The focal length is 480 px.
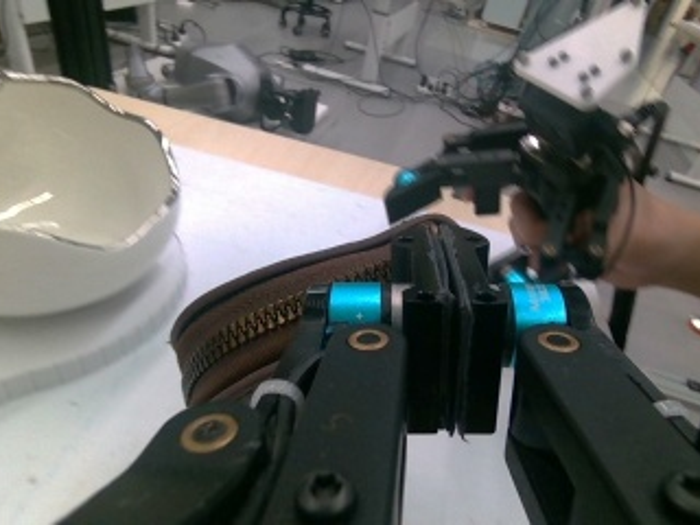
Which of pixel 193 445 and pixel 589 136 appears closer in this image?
pixel 193 445

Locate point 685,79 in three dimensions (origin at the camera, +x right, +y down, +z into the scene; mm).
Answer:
(2044, -1115, 2694)

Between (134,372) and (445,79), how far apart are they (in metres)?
2.955

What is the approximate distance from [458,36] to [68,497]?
3775 mm

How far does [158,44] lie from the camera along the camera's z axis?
2.506 m

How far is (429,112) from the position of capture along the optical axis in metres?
2.534

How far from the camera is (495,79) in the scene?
2781 mm

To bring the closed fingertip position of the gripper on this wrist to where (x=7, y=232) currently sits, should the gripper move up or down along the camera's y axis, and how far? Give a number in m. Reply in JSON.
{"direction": "up", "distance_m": 0.019}

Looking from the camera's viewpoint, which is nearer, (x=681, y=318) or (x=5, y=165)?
(x=5, y=165)

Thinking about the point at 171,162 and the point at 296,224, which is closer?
the point at 171,162

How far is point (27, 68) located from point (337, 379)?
7.515 feet

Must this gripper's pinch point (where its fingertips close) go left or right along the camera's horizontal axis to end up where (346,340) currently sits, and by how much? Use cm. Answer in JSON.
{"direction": "left", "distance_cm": 2.1}

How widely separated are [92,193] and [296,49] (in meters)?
2.920

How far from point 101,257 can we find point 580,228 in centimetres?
24.2

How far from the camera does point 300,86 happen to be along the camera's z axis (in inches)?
96.16

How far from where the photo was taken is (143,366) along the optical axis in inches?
10.46

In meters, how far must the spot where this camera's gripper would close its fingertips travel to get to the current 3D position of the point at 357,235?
0.286

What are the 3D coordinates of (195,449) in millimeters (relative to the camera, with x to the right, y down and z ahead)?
(-17, 21, 56)

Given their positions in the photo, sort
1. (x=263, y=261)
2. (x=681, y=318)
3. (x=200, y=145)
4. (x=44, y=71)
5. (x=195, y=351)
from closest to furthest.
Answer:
(x=195, y=351) < (x=263, y=261) < (x=200, y=145) < (x=681, y=318) < (x=44, y=71)

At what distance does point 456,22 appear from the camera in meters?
3.587

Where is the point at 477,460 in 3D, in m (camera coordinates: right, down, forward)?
(0.069, 0.106, 0.249)

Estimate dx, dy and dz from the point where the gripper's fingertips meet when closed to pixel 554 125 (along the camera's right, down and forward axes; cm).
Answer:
(8.5, -7.8, 12.2)

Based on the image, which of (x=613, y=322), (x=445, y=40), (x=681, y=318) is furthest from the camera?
(x=445, y=40)

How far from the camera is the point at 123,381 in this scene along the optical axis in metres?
0.257

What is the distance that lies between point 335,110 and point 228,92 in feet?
2.162

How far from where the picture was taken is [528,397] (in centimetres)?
7.0

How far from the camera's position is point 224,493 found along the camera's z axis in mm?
51
